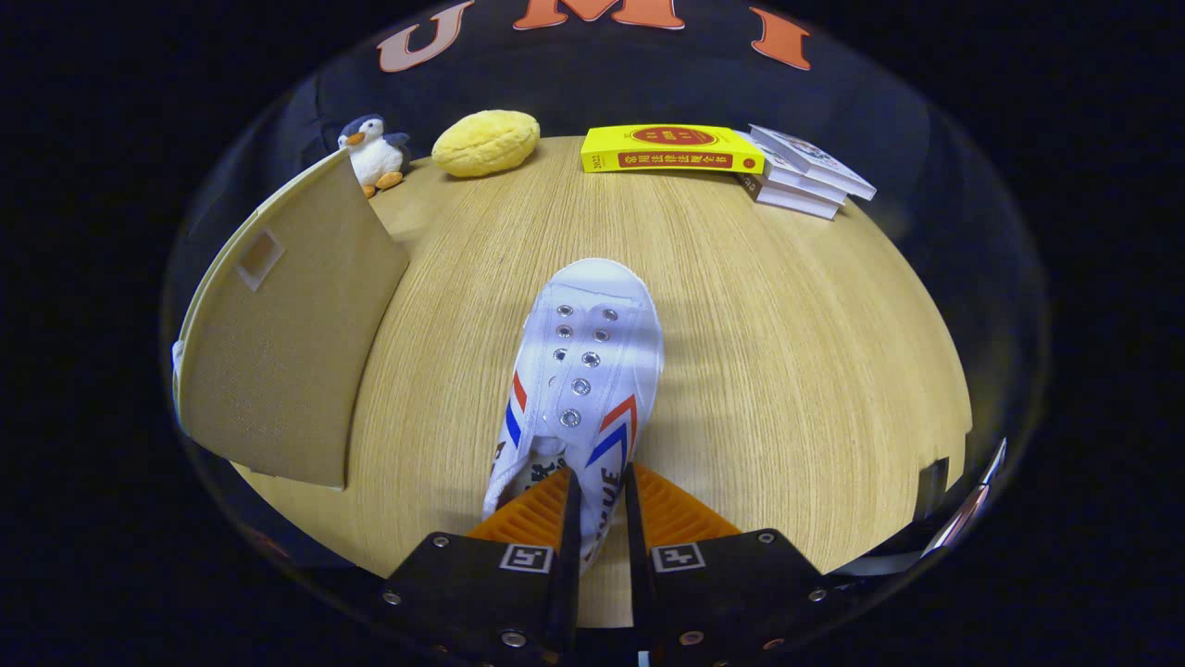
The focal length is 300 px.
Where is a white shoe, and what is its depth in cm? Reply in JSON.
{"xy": [588, 371], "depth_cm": 14.3}
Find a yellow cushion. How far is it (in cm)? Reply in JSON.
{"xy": [486, 142], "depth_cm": 29.8}
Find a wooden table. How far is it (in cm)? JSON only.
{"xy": [787, 353], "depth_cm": 21.4}
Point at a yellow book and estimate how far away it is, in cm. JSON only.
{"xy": [670, 150], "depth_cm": 31.0}
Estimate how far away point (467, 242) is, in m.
0.282
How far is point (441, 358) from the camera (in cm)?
20.9
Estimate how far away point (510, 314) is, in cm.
23.1
